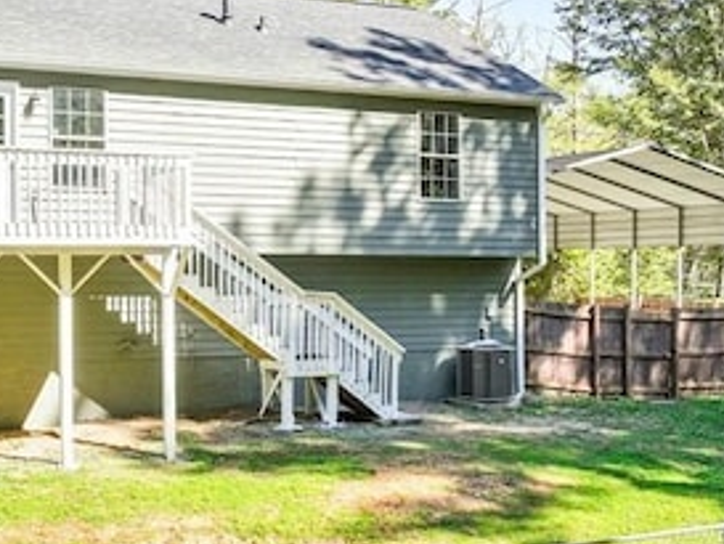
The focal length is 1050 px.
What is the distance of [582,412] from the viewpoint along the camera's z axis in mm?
16944

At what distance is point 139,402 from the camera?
49.2 feet

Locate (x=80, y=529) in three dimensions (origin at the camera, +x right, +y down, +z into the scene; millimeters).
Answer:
(-2505, 2301, 9102)

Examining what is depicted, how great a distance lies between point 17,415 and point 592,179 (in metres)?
11.9

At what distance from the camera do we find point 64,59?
44.0 feet

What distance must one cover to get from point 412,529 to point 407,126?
8.54 meters

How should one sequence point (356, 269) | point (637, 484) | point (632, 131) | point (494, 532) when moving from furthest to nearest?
point (632, 131) > point (356, 269) > point (637, 484) > point (494, 532)

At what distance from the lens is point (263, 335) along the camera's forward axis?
14052 mm

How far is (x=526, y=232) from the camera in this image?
1788 cm

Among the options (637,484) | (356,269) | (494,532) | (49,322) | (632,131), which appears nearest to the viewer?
(494,532)

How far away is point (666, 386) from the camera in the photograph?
1977 centimetres

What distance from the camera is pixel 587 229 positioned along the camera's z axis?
25.4 metres

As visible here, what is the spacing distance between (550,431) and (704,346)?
6.64 metres

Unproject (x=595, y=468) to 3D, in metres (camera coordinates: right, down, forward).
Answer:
(2.58, 2.23, 12.46)

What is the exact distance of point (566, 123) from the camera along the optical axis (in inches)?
1710

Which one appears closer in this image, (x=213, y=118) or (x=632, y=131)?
(x=213, y=118)

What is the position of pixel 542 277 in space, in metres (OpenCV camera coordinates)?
(4.63, 0.15, 28.90)

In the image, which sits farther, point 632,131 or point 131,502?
point 632,131

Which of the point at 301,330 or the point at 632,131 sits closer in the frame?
the point at 301,330

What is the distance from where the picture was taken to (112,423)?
572 inches

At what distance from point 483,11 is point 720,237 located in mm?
21219

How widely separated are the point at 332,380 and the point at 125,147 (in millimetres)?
4316

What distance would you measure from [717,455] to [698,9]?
24917mm
